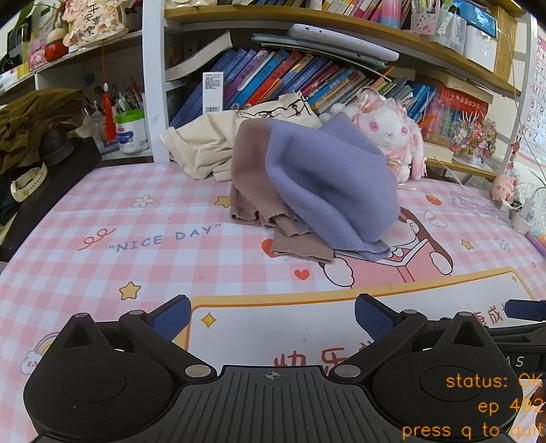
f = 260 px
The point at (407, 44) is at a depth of 39.4 centimetres.
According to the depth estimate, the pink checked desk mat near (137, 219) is 34.1 centimetres from the camera.
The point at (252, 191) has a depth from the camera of 32.6 centimetres.
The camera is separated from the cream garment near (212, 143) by 45.3 centimetres.
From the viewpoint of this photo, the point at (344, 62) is 45.2 centimetres away.
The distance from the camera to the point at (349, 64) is 45.4 centimetres.
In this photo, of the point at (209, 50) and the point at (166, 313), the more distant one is the point at (209, 50).
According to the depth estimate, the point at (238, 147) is 32.2 centimetres from the camera.
